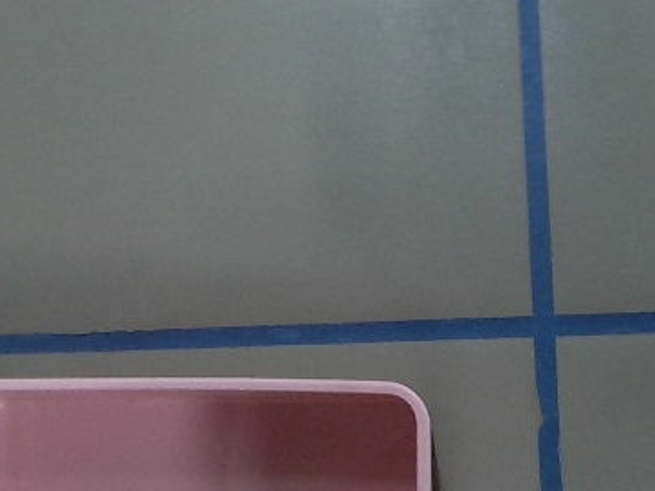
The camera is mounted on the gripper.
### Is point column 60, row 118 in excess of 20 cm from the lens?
yes

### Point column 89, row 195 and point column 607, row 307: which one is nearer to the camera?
point column 607, row 307

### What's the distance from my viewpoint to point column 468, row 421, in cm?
38.3 cm

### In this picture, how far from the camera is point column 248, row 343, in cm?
41.1 cm

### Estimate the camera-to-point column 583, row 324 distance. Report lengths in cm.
37.8 cm

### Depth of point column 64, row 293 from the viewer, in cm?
43.4 cm

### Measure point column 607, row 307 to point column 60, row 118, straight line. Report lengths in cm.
29.1 cm

